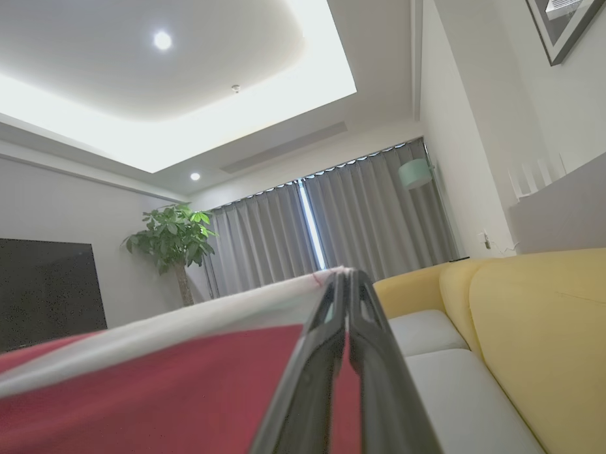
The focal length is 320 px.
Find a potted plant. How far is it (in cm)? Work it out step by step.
Position in the image: (171, 239)
Opposite edges: (157, 269), (208, 217)
Apparent size = sqrt((208 - 157)**2 + (269 - 217)**2) = 73 px
Physical size ~ 75.7 cm
Depth = focal length * physical size / apparent size = 320 * 75.7 / 73 = 331.8 cm
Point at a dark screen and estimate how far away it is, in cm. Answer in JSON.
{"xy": [12, 295], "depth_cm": 195.2}
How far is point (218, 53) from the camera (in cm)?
219.2
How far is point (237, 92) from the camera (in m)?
2.639
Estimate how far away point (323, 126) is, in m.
3.415
